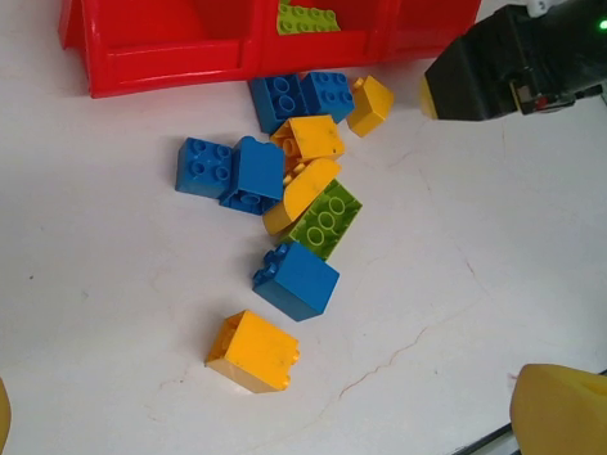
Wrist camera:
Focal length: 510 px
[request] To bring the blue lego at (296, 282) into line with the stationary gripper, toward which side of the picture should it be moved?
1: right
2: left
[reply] 2
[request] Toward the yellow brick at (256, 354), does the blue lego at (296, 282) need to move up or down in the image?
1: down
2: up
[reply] 1
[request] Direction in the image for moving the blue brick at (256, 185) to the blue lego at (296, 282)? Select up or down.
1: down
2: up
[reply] 1
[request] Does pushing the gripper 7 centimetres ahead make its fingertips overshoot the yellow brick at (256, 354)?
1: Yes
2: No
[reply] 2
